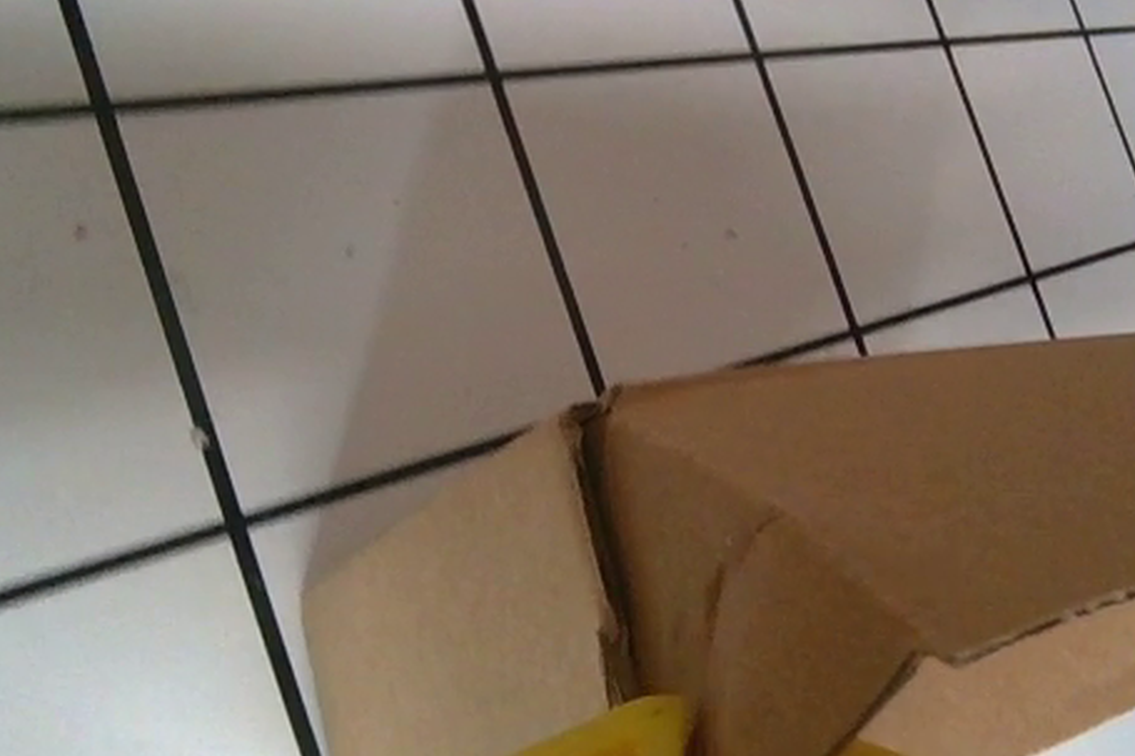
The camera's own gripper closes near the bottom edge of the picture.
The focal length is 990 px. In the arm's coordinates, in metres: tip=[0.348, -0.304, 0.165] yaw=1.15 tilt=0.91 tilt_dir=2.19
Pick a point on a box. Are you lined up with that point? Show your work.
Box: at (956, 555)
Where the gripper would land if lowered vertically: (430, 724)
Offset right in the image ≈ 0.008 m
Offset up in the image ≈ 0.017 m
Image right, in the arm's axes = (cos(yaw), sin(yaw)) = (cos(1.15), sin(1.15)) = (0.408, 0.913)
Image up, in the arm's axes = (-sin(yaw), cos(yaw)) = (-0.913, 0.408)
Move = offset right × image right + offset up × image up = 0.008 × (0.408, 0.913) + 0.017 × (-0.913, 0.408) = (-0.012, 0.014) m
Target = tip + move = (0.348, -0.304) + (-0.012, 0.014) = (0.336, -0.290) m
Length of the move = √((-0.012)² + 0.014²) = 0.018 m
Lined up (within 0.02 m)? 0.018 < 0.02, so yes
